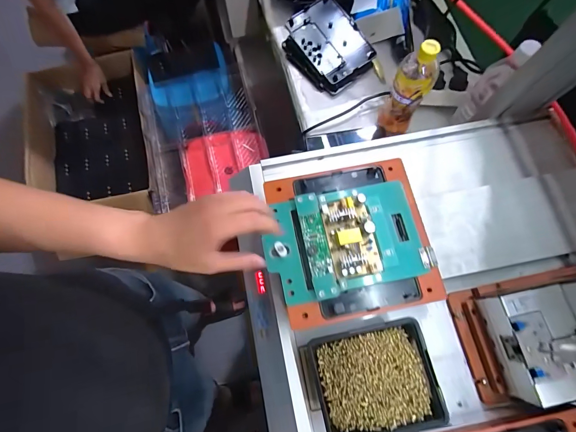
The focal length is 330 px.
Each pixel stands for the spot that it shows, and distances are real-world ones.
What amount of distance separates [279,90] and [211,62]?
0.254m

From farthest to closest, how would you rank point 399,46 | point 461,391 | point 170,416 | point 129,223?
point 399,46, point 170,416, point 461,391, point 129,223

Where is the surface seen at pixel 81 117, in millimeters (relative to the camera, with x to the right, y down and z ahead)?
(-817, -389, 1274)

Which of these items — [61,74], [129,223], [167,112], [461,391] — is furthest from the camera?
[61,74]

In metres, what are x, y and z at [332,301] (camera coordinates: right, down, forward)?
(0.055, 0.107, 0.412)

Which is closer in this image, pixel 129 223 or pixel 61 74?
pixel 129 223

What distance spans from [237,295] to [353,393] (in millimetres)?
955

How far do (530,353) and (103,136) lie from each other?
1.451 m

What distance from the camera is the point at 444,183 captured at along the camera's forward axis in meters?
0.511

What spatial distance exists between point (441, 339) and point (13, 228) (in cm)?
53.4

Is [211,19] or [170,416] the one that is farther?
[211,19]

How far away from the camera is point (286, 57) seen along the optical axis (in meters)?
0.772

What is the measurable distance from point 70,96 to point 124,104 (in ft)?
0.689

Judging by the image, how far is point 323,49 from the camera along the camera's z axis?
28.94 inches

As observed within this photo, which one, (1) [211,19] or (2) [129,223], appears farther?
(1) [211,19]

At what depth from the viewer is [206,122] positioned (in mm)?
1081

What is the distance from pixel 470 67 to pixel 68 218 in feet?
2.701

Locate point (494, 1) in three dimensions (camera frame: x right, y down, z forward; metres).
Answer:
(0.690, -0.718, 1.114)

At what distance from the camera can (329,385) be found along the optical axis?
0.406m

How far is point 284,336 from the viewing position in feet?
1.518

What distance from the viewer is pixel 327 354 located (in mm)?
421

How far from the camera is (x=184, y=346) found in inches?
22.45

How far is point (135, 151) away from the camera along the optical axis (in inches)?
51.71
